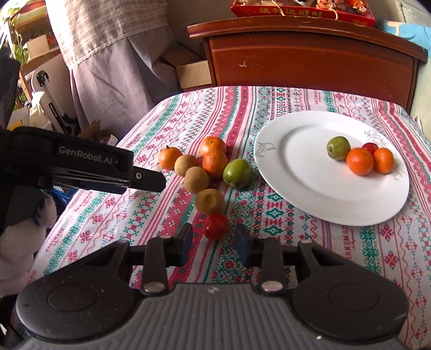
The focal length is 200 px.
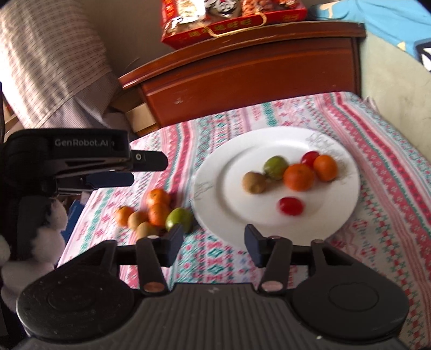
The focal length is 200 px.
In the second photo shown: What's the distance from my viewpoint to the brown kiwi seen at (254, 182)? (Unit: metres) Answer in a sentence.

The brown kiwi seen at (254, 182) appears at a camera distance of 0.217 m.

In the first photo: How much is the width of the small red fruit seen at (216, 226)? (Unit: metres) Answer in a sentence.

The small red fruit seen at (216, 226) has a width of 0.020 m.

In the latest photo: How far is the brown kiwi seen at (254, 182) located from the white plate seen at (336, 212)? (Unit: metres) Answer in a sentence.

The segment joining the brown kiwi seen at (254, 182) and the white plate seen at (336, 212) has a length of 0.095 m.

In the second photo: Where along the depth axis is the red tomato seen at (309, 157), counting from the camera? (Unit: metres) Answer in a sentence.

The estimated depth of the red tomato seen at (309, 157) from the camera is 0.220 m.

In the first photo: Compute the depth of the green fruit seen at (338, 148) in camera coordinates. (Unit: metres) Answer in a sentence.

Relative to the camera, the green fruit seen at (338, 148) sits at a depth of 0.194 m.

